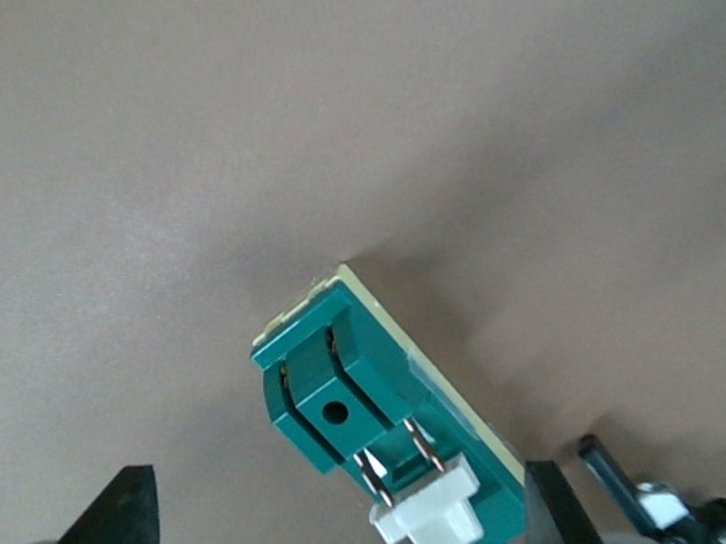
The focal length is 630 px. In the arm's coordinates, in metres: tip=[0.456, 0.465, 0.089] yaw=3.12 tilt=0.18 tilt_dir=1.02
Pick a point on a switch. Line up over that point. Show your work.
Switch: pixel (375, 422)
Going straight down, the gripper lands at: (360, 396)
Error right in the image ≈ 0.004 m
Error up in the image ≈ -0.010 m
Image right, in the arm's axes = (cos(yaw), sin(yaw)) = (cos(3.12), sin(3.12)) = (-1.000, 0.022)
Image up, in the arm's axes = (-sin(yaw), cos(yaw)) = (-0.022, -1.000)
Move = error right × image right + error up × image up = 0.004 × (-1.000, 0.022) + (-0.010) × (-0.022, -1.000) = (-0.004, 0.010) m
New position = tip + move = (0.456, 0.465) + (-0.004, 0.010) = (0.452, 0.475) m
Length of the move = √((-0.004)² + 0.010²) = 0.011 m
Lined up before moving (within 0.02 m)? 0.011 < 0.02, so yes
